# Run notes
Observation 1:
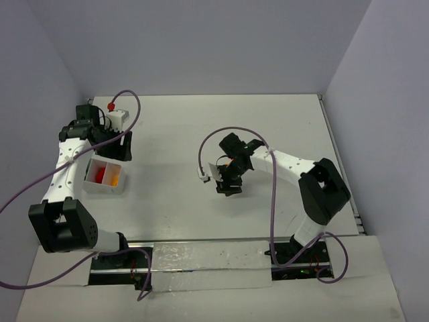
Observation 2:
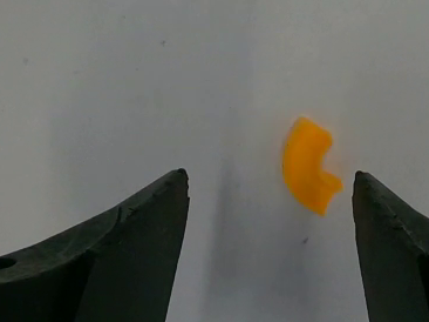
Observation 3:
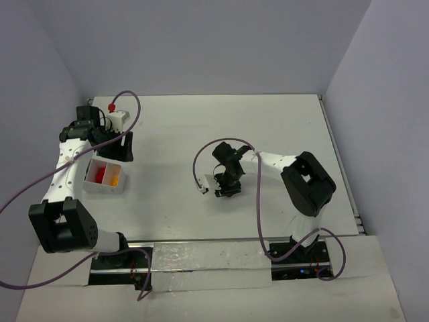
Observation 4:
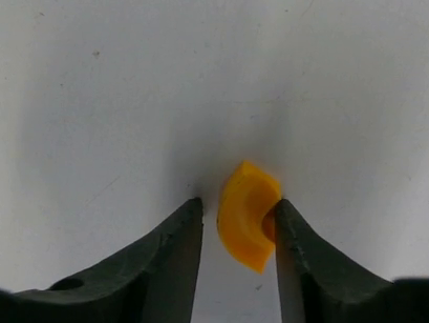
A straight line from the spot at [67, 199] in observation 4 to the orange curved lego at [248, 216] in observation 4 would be 6.6 centimeters long.
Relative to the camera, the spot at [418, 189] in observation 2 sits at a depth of 19.3 centimeters.
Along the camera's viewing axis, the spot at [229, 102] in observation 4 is 12.9 centimeters out.
